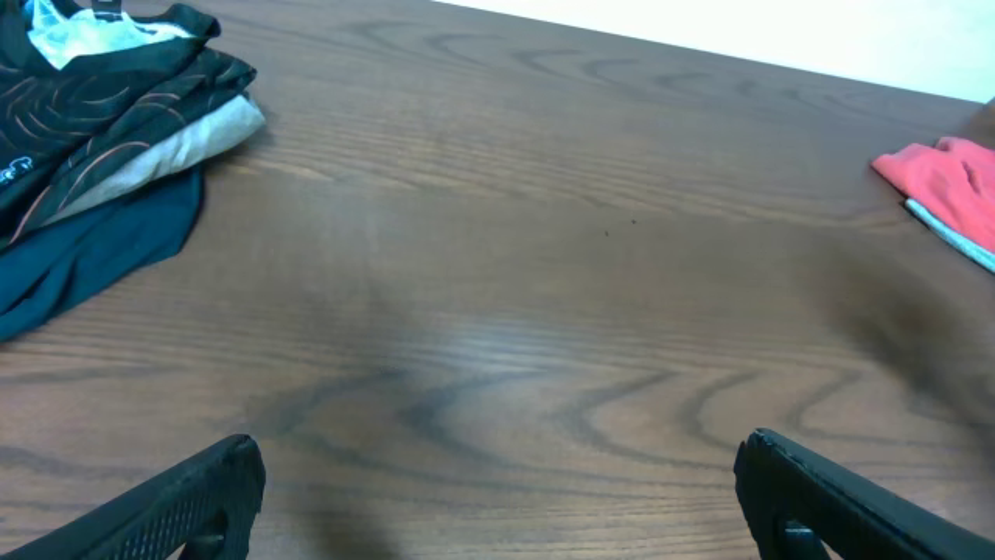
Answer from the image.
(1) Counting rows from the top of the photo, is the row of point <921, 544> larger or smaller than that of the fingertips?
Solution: larger
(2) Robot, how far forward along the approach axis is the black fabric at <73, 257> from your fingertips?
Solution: roughly 224 millimetres
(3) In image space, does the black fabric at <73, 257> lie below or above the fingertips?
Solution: above
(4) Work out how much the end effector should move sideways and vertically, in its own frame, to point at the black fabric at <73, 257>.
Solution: left 276 millimetres, then down 56 millimetres
